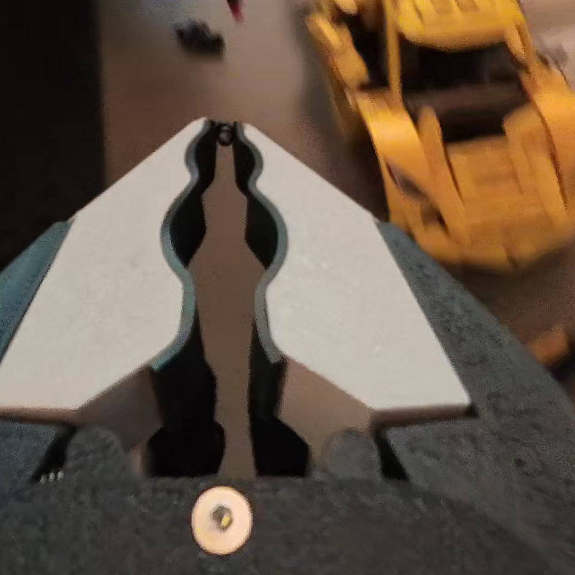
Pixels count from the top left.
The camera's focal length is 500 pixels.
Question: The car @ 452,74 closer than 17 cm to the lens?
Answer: No

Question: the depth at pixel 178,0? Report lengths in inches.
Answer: 12.7

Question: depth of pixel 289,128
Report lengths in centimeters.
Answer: 30.8

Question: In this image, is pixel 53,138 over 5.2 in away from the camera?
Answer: Yes

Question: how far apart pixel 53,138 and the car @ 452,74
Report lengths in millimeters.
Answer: 238

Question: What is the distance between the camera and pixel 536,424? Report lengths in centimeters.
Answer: 7.1

